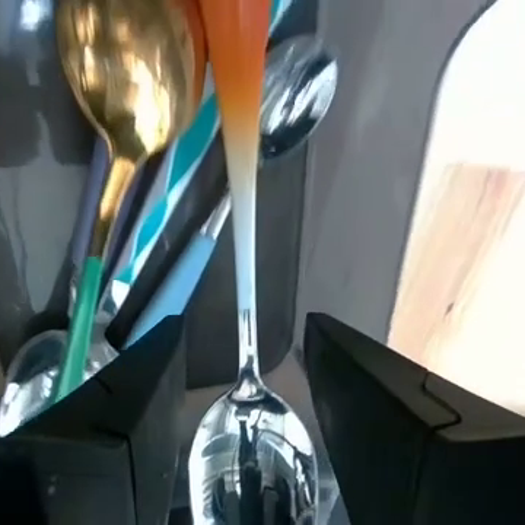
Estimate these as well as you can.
Question: If the silver spoon at (32,371) got shoved toward the gold spoon at (127,48), would it move to the right from the camera's view?
Answer: yes

Question: Would 'it's to the right of the gold spoon at (127,48)' be a correct hint for locating the silver spoon at (32,371) in this photo?
Answer: no

